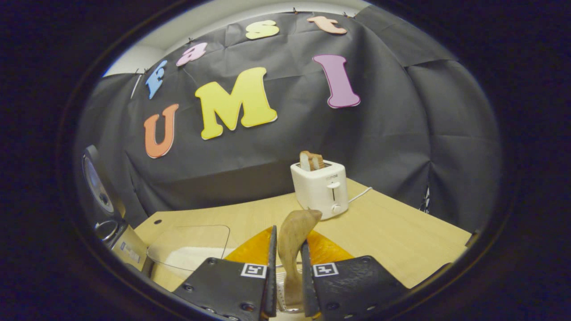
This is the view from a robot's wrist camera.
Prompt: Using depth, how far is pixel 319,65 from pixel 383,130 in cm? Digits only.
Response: 43.0

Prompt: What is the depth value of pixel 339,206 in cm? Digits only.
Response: 39.6

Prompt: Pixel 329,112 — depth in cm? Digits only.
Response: 51.7

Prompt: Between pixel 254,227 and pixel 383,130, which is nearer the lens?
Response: pixel 254,227

